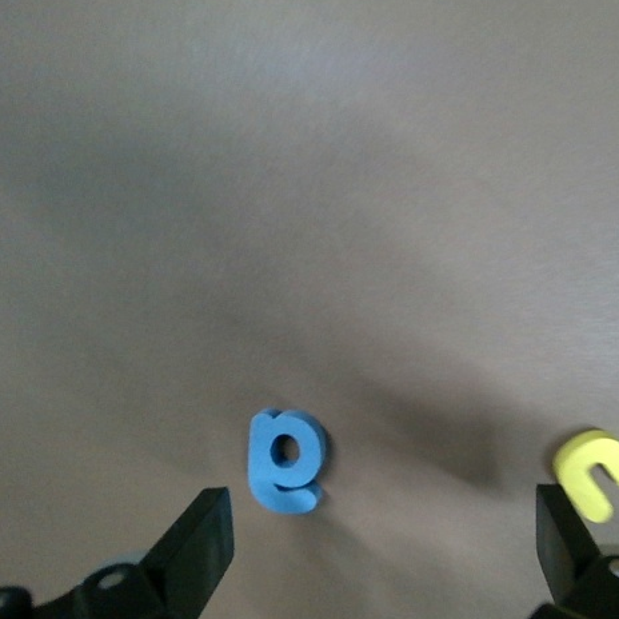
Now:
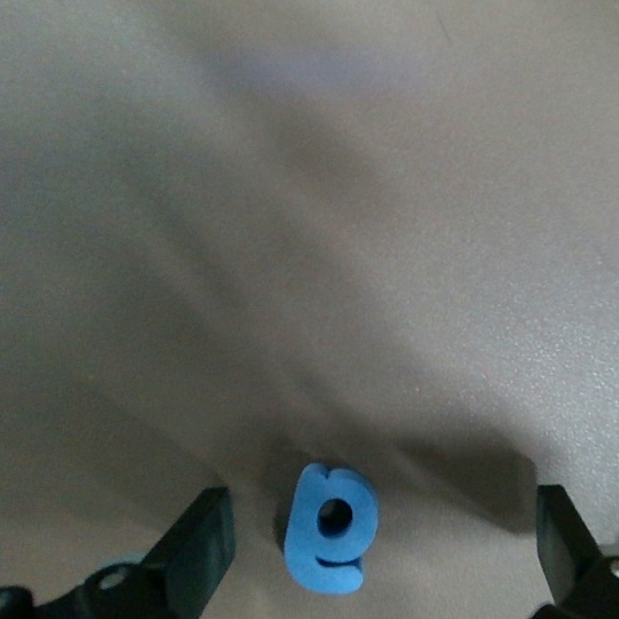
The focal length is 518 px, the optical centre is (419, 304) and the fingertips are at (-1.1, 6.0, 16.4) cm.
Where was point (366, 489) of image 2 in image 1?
[309, 425]
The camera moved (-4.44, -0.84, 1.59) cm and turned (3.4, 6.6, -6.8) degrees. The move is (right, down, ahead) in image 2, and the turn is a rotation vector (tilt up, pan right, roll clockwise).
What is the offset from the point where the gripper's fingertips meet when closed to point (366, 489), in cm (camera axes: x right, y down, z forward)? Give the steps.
Same point in image 1: (309, 425)
Lens distortion: small
Without the rotation = (309, 425) rotated by (-3.4, -6.6, 6.8) degrees = (226, 444)
Disparity in x = 226 − 366 = -140 px
Pixels from centre = 226 − 419 = -193 px
Depth = (focal length × move right − pixels from centre × move ahead) ÷ disparity = (518 × (-4.44) − (-193) × 1.59) ÷ (-140) = (-2299.92 − (-306.87)) ÷ (-140) = -1993.05 ÷ (-140) = 14.2 cm
Right of the camera = (x − centre x) × depth ÷ focal length = (366 − 419) × 14.2 ÷ 518 = -1.5 cm
Down from the camera = (y − centre y) × depth ÷ focal length = (489 − 304) × 14.2 ÷ 518 = 5.1 cm
From the fingertips = (right, down, depth) − fingertips = (-1.5, 5.1, 14.2) − (-1.1, 6.0, 16.4) = (-0.4, -0.9, -2.2) cm
Would the fingertips close on that exact spot? maybe
